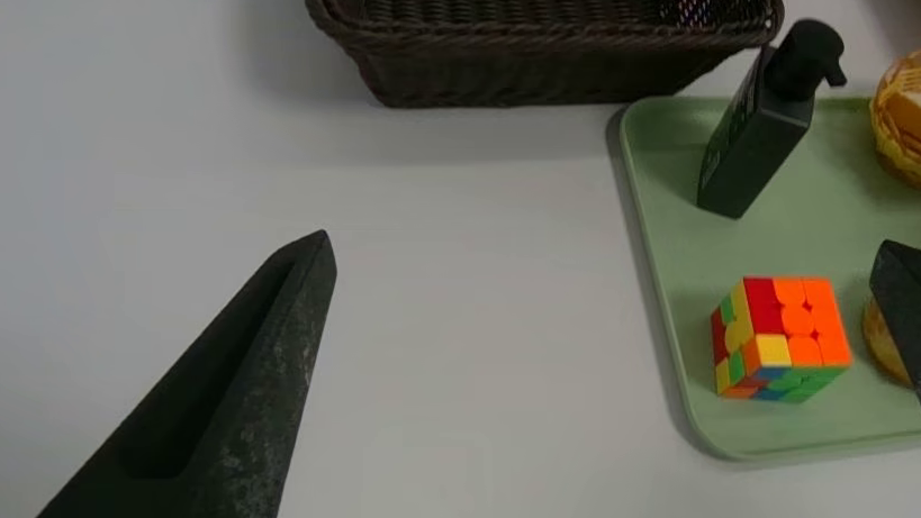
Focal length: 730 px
Question: How far is the tray at [833, 205] from where the picture was taken? (Unit: centimetres) Leave out the unit.
Answer: 52.0

Question: Jaw opening for the puzzle cube? (Unit: centimetres) Leave out the unit.
Answer: 7.4

Question: From the puzzle cube at [778, 334], how far is the dark bottle at [764, 126]? (Unit: centimetres) Leave out the unit.
Answer: 12.1

